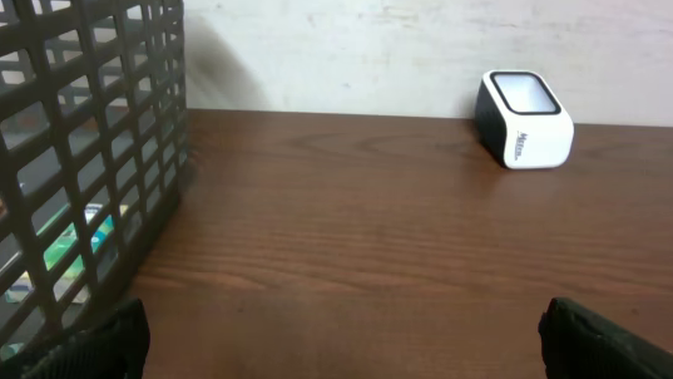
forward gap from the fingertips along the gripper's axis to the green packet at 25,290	78 millimetres.
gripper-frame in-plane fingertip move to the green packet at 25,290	Left by 150 millimetres, down by 61 millimetres.
